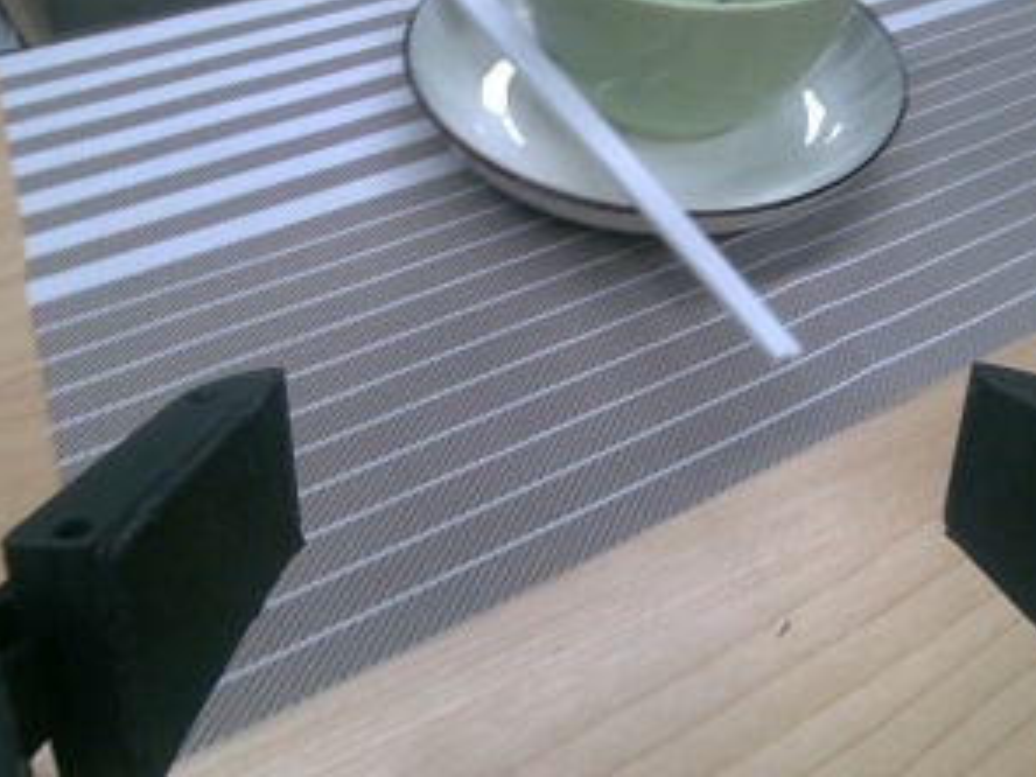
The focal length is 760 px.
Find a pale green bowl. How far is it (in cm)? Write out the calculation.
Location: (680, 61)
Endpoints: (540, 38), (831, 38)
Apparent span = 831 - 540 = 291 px
Physical span ≈ 9.2 cm
Depth = focal length · physical span / apparent span = 760 · 9.2 / 291 = 24.0 cm
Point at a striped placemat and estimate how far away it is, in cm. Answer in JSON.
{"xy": [540, 400], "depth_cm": 22.1}
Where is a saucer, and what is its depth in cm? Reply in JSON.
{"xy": [736, 173], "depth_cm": 27.0}
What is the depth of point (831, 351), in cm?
23.3
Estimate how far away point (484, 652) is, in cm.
18.0
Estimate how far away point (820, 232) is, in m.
0.264
